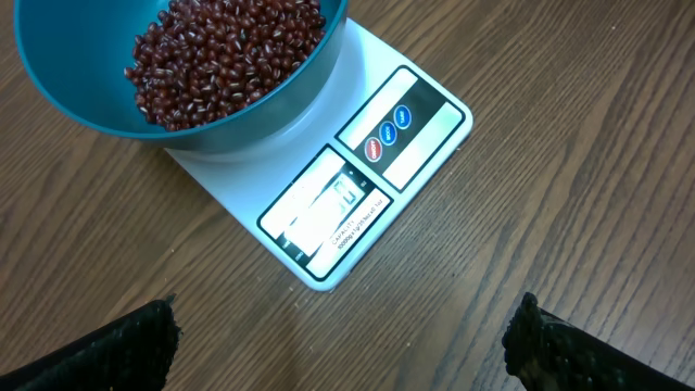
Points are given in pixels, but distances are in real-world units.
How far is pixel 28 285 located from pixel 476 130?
1.079 feet

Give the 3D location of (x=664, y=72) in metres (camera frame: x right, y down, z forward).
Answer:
(0.214, -0.084, 0.237)

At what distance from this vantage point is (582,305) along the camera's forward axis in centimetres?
20.8

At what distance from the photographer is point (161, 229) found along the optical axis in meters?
0.245

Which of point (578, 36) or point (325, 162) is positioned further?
point (578, 36)

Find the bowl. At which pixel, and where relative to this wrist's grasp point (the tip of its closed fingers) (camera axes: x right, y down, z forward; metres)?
(75, 103), offset (-0.129, -0.078, 0.070)

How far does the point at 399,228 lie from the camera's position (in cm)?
22.9

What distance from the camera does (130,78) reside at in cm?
21.7

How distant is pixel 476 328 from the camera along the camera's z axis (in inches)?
8.31

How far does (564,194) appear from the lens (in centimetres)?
22.4

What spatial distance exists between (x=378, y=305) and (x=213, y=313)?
0.107m

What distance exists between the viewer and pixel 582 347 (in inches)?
2.78

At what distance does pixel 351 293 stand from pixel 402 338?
4.1 cm

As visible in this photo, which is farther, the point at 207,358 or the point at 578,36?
the point at 578,36

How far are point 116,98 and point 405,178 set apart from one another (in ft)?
0.579

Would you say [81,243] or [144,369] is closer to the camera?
[144,369]

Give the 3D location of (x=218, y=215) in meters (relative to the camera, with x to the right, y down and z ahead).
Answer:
(-0.090, 0.013, 0.243)

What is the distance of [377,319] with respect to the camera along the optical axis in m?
0.217
